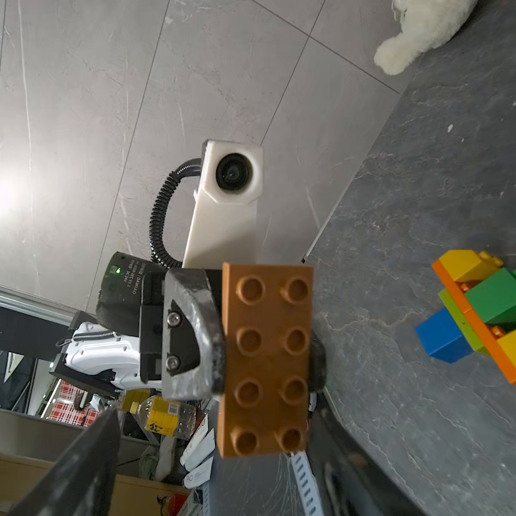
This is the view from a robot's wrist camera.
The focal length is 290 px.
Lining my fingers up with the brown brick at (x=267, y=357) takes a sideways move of 0.016 m to the right.
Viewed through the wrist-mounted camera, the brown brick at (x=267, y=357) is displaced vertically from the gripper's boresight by 0.015 m up.
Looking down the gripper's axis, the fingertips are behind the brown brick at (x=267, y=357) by 0.013 m.
